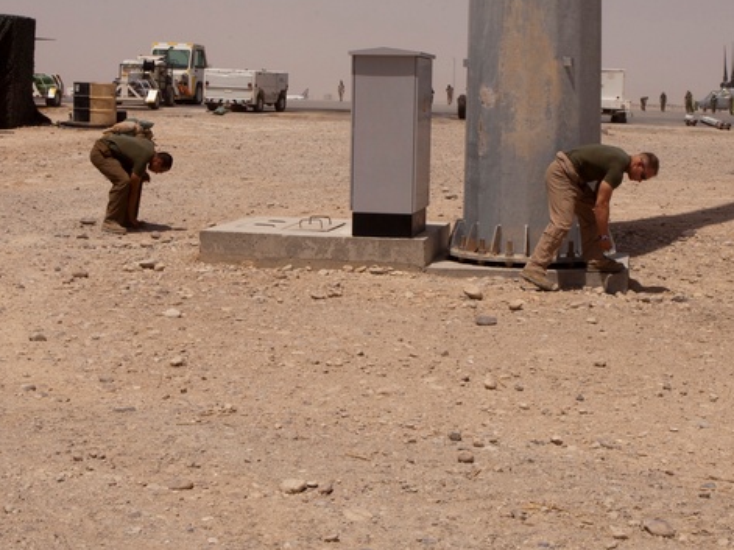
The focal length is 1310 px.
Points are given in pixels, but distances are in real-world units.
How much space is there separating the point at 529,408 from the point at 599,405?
1.35 ft

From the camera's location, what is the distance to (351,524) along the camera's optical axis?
5.33m

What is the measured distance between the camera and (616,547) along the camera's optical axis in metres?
5.13

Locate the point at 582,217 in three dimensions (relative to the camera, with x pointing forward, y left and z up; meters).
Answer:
(10.11, -1.66, 0.45)

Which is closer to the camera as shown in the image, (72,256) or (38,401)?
(38,401)

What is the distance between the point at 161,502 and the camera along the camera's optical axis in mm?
5520

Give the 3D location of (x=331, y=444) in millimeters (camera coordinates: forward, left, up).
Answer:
(6346, 173, -813)

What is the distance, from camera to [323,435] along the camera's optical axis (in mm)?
6496

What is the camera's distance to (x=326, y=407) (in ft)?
22.9

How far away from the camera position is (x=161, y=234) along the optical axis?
12314mm

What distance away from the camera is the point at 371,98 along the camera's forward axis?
1046cm

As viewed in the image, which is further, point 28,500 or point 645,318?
point 645,318

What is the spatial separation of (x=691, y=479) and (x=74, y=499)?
108 inches

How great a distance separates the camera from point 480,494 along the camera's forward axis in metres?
5.70

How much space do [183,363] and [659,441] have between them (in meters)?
2.80

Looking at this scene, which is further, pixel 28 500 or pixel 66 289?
pixel 66 289

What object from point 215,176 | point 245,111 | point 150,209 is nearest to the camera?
point 150,209

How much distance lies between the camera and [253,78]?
39916 mm

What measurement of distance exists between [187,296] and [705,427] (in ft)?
13.0

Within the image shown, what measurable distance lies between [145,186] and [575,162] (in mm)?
7852

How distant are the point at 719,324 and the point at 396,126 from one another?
2.99m

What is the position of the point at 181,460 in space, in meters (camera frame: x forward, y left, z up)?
(6.04, 0.85, -0.85)

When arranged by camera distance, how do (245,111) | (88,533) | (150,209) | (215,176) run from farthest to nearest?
(245,111)
(215,176)
(150,209)
(88,533)
